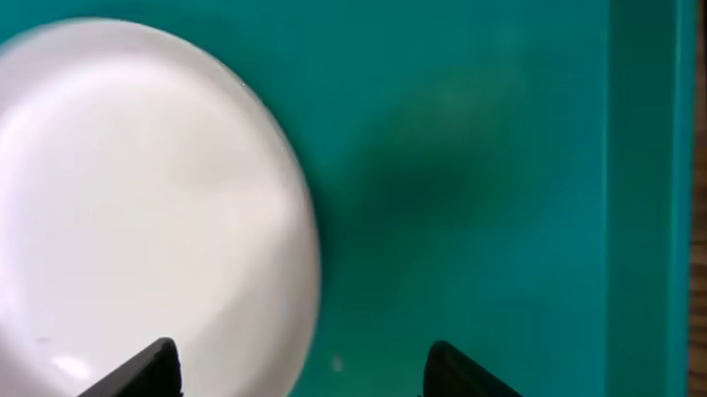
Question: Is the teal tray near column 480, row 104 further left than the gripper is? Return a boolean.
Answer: false

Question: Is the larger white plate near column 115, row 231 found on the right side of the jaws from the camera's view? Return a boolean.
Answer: false

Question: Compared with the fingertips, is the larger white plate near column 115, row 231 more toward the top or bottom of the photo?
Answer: top

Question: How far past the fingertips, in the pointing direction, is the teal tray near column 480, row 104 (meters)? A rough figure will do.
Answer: around 0.08 meters

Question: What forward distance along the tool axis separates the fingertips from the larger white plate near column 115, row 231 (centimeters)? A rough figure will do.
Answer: around 9 centimeters

